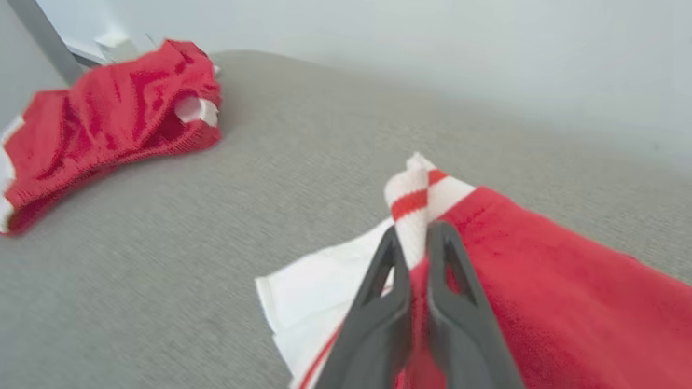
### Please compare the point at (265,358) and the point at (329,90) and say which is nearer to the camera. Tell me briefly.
the point at (265,358)

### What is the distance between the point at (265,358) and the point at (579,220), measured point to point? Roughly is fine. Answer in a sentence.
The distance is about 19 centimeters.

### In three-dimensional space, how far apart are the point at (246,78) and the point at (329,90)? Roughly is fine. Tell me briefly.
9 centimeters

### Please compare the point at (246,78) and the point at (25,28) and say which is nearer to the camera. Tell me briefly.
The point at (246,78), by the look of it.

